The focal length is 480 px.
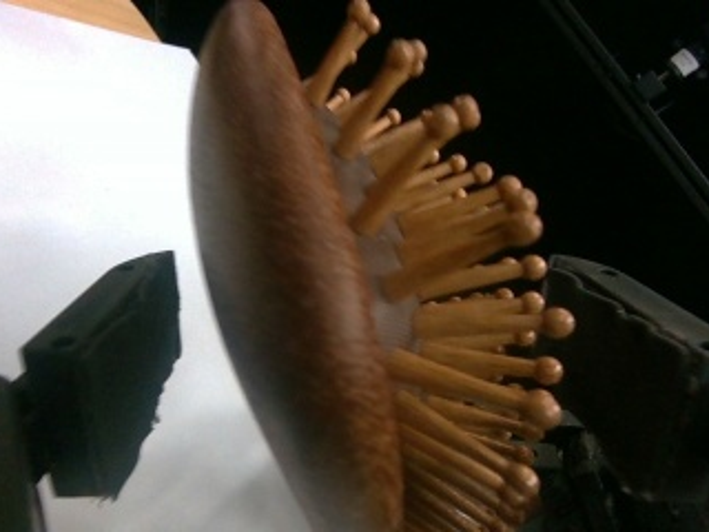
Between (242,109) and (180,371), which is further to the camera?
(180,371)

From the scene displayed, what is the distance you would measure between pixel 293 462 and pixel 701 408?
6.1cm

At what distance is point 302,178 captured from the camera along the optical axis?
0.071 meters

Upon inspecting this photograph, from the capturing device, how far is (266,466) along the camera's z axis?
0.263 metres

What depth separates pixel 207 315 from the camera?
0.291 meters

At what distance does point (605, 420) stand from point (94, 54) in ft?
1.315

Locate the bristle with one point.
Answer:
(464,322)

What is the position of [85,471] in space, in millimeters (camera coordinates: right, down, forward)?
(-39, 30, 66)

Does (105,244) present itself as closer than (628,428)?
No

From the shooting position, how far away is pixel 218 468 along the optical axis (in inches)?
9.37

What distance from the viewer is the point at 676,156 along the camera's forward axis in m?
0.876

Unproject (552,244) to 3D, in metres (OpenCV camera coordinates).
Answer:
(0.393, -0.042, 0.995)

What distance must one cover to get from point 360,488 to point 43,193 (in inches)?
9.85

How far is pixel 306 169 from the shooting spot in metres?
0.071

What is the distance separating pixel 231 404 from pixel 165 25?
131.8cm

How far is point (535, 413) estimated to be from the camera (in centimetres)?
8.0

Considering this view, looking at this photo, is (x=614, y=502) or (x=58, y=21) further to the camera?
(x=58, y=21)

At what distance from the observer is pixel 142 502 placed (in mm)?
200
